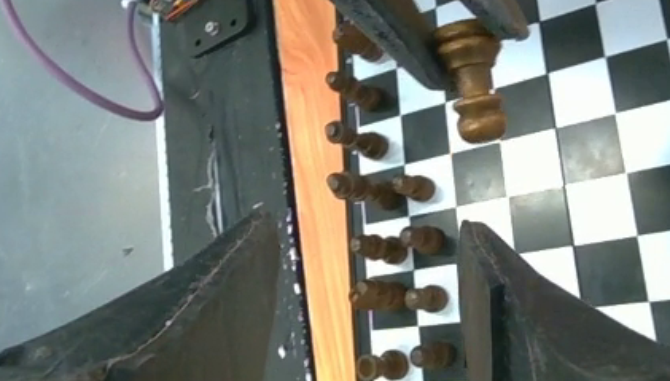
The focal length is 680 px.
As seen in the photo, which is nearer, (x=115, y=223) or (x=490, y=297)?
(x=490, y=297)

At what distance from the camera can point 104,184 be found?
61.7 centimetres

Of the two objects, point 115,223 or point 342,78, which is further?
point 115,223

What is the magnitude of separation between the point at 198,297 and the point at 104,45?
1.989 feet

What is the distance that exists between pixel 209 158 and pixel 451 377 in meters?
0.26

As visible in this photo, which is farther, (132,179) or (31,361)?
(132,179)

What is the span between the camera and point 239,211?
51.4 centimetres

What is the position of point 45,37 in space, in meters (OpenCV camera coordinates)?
(-0.299, -0.159, 0.725)

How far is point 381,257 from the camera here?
39.5 cm

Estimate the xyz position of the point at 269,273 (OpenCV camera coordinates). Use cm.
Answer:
(-1.3, 1.7, 14.1)

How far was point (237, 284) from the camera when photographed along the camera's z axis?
0.370ft

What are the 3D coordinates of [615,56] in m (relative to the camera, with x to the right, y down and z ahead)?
(0.146, -0.070, 0.342)

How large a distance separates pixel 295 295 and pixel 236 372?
362 millimetres

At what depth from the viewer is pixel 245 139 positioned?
522mm

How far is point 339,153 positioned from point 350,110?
0.04 m

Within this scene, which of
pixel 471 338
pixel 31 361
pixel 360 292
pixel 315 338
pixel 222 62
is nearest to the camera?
pixel 31 361

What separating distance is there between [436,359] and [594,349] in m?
0.31

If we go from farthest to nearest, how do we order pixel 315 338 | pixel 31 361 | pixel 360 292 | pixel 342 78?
1. pixel 315 338
2. pixel 342 78
3. pixel 360 292
4. pixel 31 361

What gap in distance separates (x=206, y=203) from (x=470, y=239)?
1.403 feet

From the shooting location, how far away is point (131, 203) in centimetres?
58.9

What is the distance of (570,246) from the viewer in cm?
34.2

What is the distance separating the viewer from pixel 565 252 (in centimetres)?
34.4

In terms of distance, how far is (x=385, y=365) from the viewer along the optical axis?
1.247 feet
